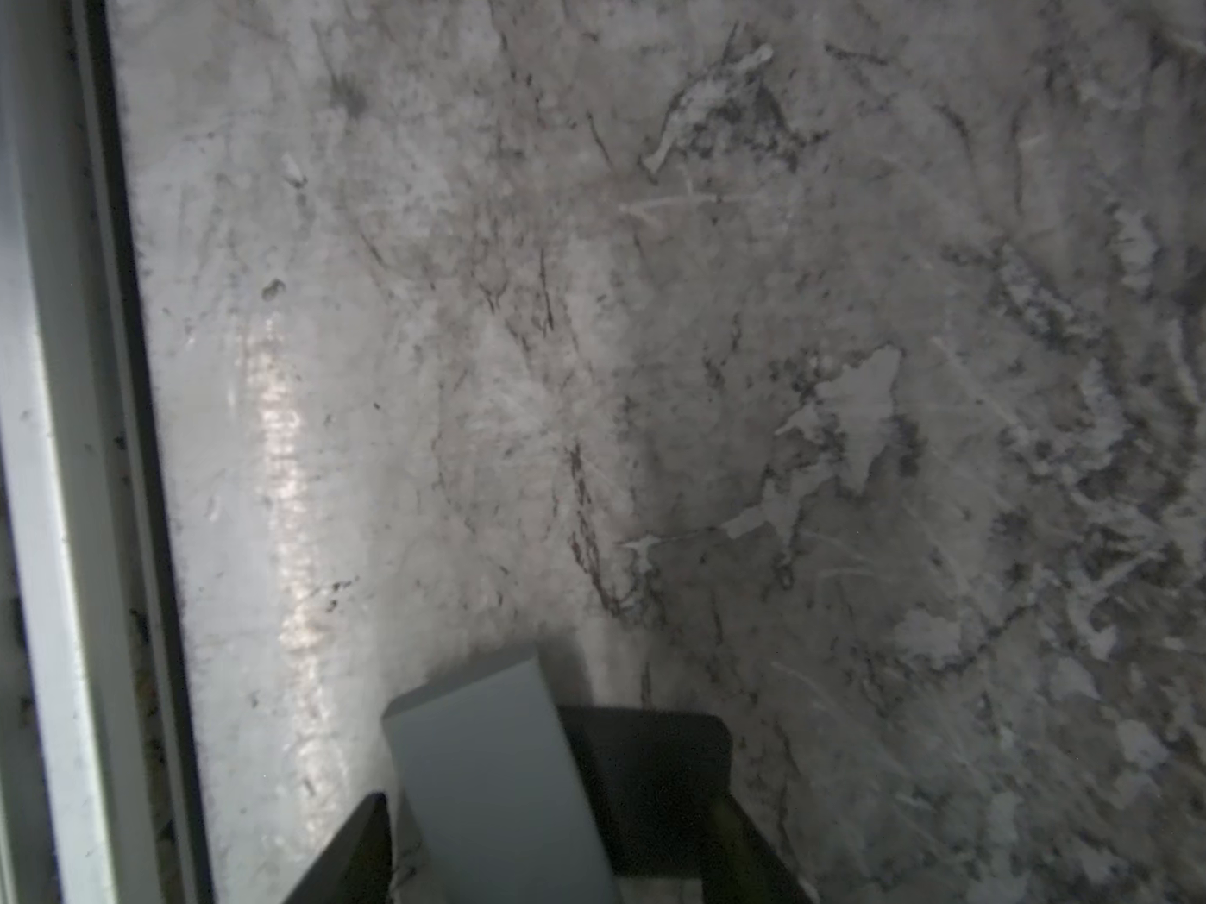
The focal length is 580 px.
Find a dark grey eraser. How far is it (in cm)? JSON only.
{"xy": [532, 834], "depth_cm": 9.1}
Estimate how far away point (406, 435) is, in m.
0.105
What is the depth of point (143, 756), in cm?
10.4
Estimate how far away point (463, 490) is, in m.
0.106
